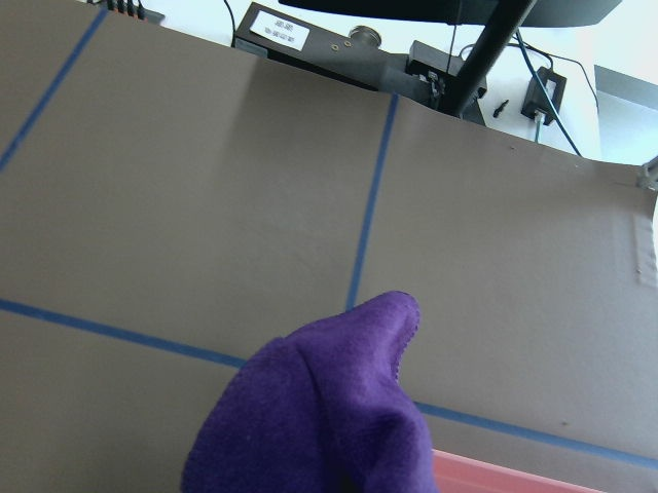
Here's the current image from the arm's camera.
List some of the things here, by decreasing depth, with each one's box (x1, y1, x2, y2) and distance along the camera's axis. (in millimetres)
- black power adapter: [521, 67, 566, 125]; 838 mm
- black metal bar: [439, 0, 537, 116]; 592 mm

